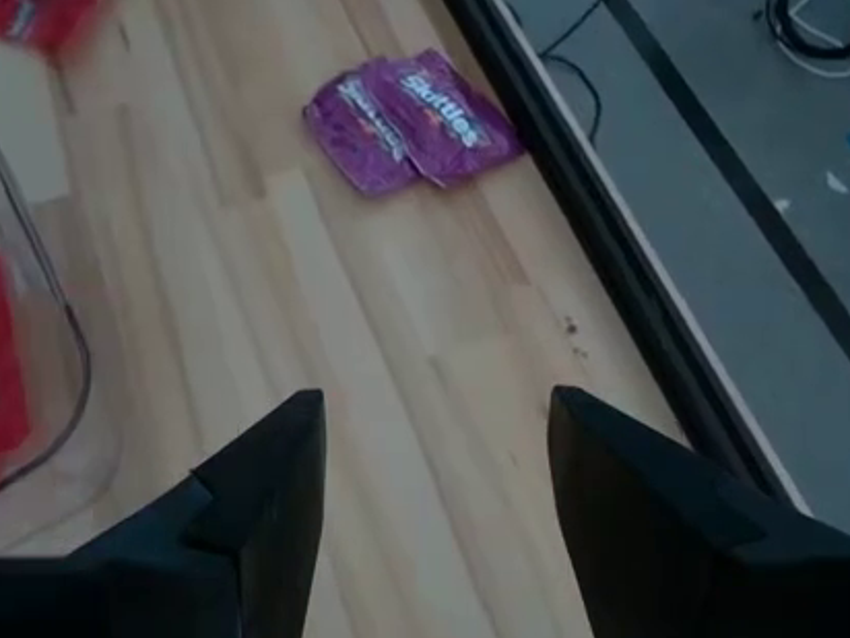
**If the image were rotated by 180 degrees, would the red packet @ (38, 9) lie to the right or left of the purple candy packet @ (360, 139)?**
right

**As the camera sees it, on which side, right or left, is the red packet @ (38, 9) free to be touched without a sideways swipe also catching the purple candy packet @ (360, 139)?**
left

